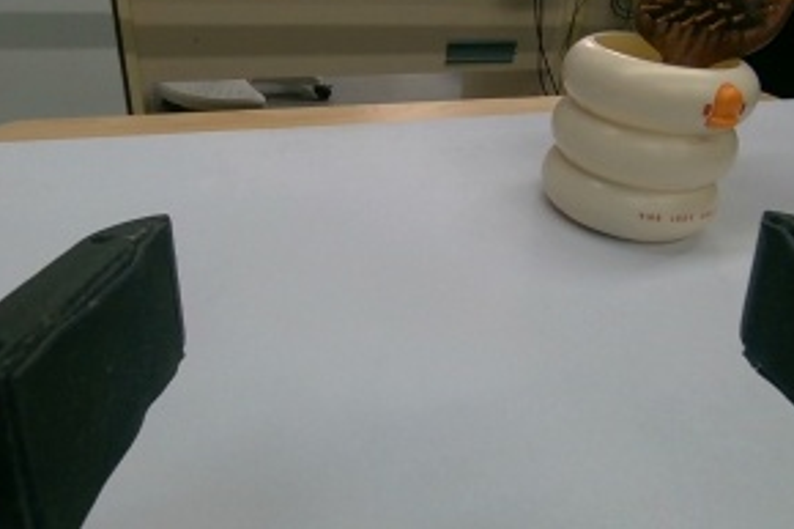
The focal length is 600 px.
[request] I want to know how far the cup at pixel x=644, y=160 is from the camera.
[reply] It's roughly 30.6 centimetres from the lens.
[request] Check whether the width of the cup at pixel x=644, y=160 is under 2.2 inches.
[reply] nope
